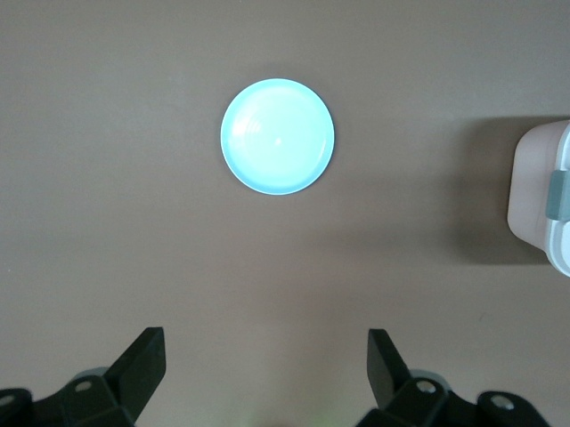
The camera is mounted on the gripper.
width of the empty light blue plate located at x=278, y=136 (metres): 0.19
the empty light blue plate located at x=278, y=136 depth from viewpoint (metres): 0.58
